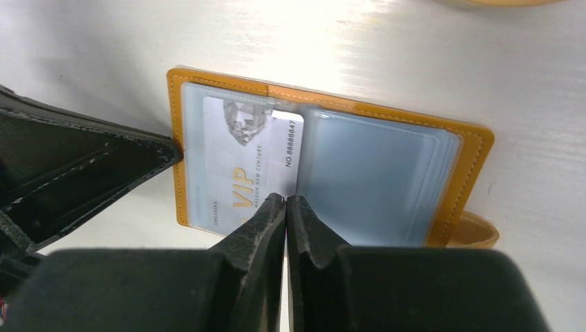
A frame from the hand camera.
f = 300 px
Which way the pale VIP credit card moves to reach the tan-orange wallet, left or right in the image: right.
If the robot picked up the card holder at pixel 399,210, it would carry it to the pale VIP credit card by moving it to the left in the frame.
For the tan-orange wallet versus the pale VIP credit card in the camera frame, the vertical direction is down.
